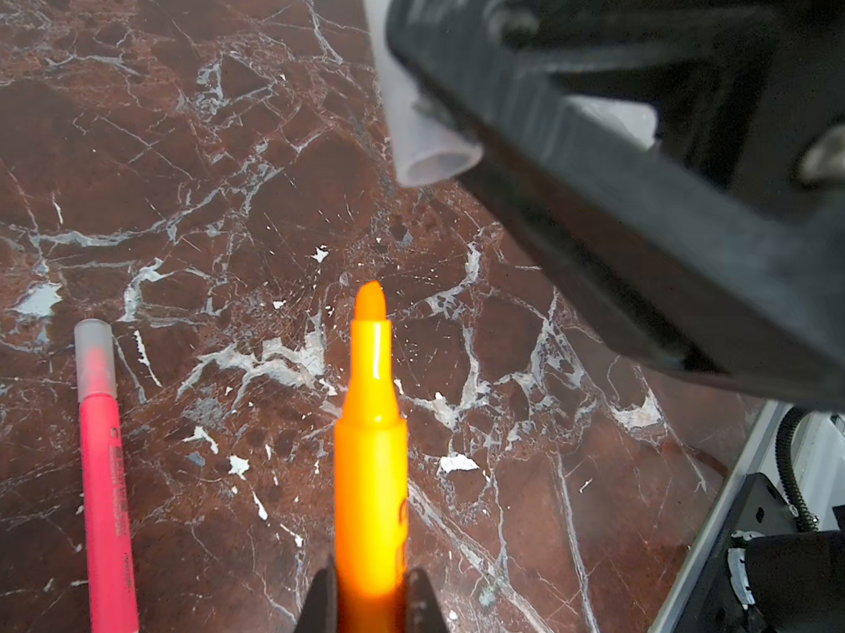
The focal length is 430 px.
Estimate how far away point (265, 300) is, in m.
0.264
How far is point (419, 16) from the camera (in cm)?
6.4
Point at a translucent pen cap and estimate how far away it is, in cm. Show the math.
Location: (92, 334)
Edge pixels: (92, 319), (97, 393)
Size in pixels = √((97 - 92)² + (393 - 319)²) = 74 px
Real size ≈ 3.6 cm
Depth = focal length · real size / size in pixels = 430 · 3.6 / 74 = 20.9 cm
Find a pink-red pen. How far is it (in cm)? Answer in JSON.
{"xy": [109, 547], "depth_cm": 17.4}
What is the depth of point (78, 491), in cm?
18.9
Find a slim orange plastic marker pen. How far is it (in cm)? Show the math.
Location: (370, 429)
Edge pixels: (335, 508), (406, 508)
Size in pixels = 406 - 335 = 71 px
Real size ≈ 1.4 cm
Depth = focal length · real size / size in pixels = 430 · 1.4 / 71 = 8.5 cm
